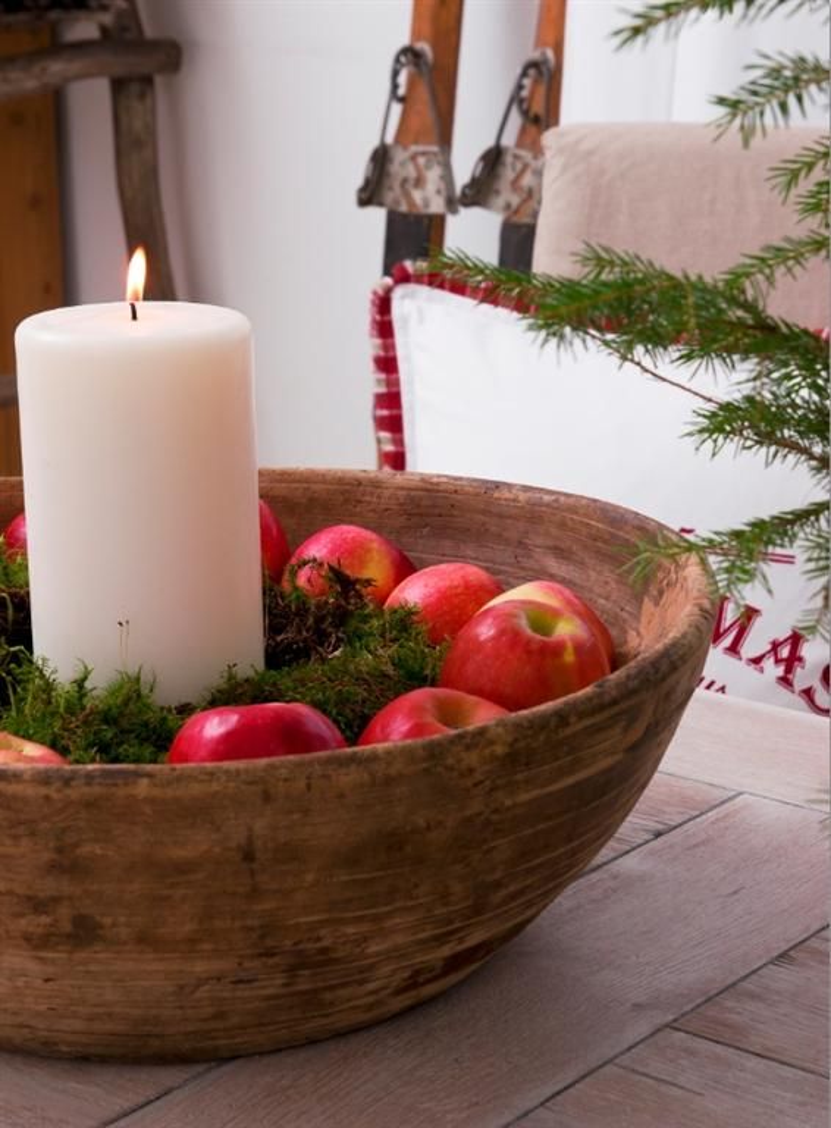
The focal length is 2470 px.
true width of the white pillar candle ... 0.091 m.
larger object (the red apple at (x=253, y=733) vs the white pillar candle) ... The white pillar candle.
